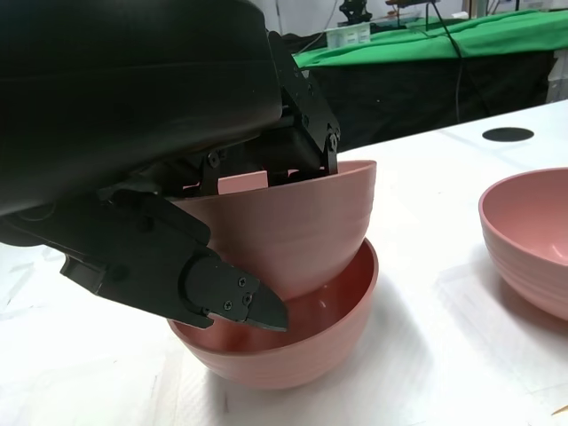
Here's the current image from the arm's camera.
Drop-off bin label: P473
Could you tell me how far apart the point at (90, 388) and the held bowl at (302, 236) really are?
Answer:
19.2 centimeters
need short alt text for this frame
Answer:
A black robot gripper holds a pink bowl over another pink bowl, with a third off to the right.
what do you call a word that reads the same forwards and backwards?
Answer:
a palindrome
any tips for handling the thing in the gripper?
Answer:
Grip the bowl's wall gently and lift it straight up so it doesn't catch on the one below.
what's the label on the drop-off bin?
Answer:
P473
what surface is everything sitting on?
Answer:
a white tabletop
